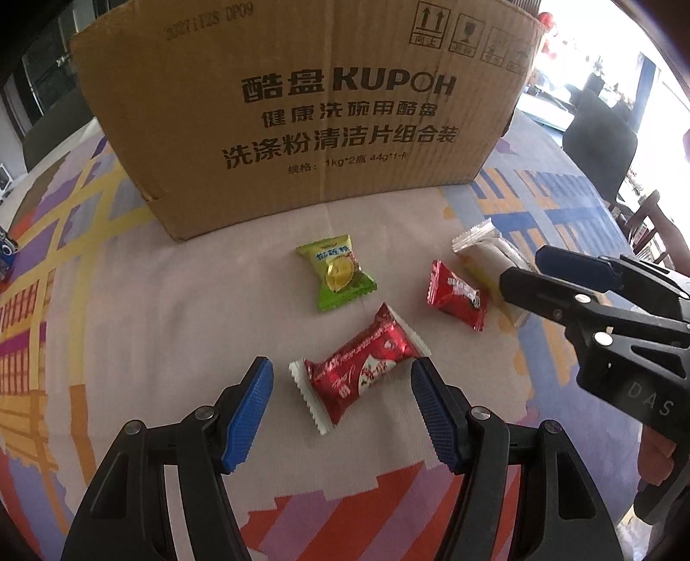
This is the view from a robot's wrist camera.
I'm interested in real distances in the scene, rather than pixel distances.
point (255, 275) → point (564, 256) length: 182 millimeters
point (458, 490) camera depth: 100 millimeters
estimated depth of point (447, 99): 104 millimeters
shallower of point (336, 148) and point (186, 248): point (336, 148)
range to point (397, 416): 117 millimeters
